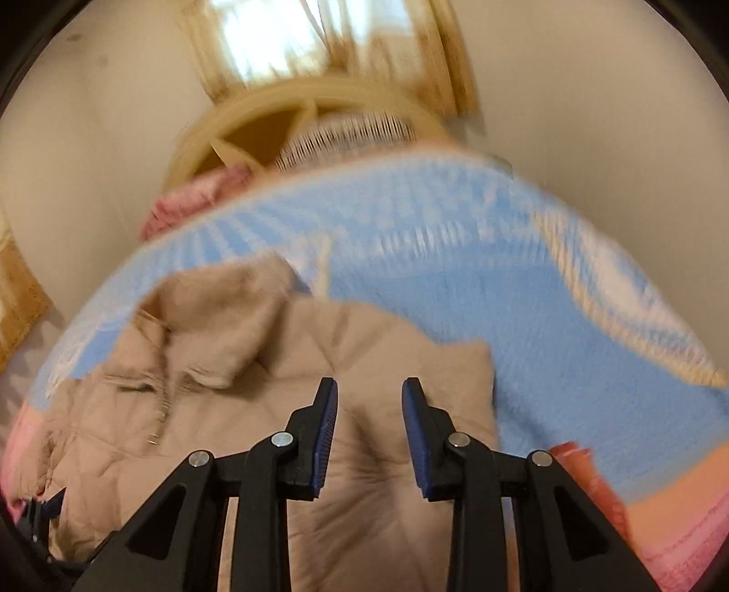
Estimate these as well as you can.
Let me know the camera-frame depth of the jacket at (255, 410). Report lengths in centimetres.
Approximately 17.8 centimetres

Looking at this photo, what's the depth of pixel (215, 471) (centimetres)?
Approximately 6.3 centimetres

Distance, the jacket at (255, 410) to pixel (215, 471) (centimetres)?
Approximately 12.2 centimetres

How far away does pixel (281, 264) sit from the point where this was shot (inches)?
Approximately 10.8 inches

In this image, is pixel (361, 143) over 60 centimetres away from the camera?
Yes

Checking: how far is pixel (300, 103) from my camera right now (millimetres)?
Approximately 1120 millimetres

